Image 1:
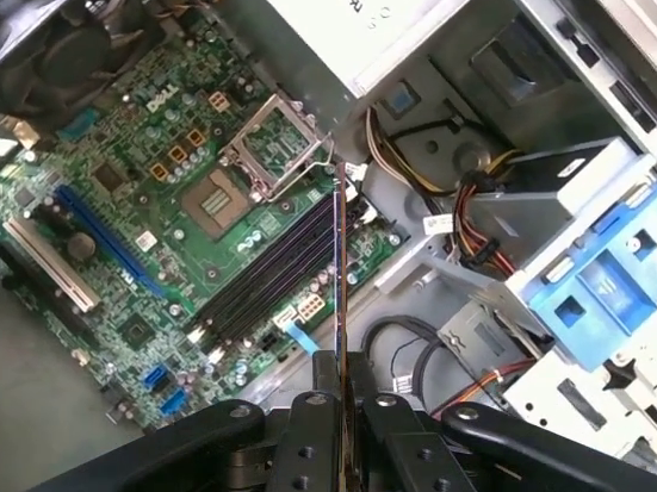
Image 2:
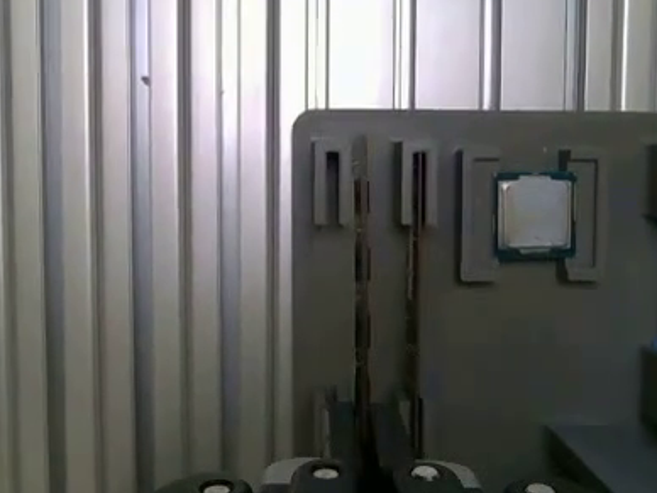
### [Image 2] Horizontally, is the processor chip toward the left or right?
Right

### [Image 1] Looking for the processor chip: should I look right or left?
Left

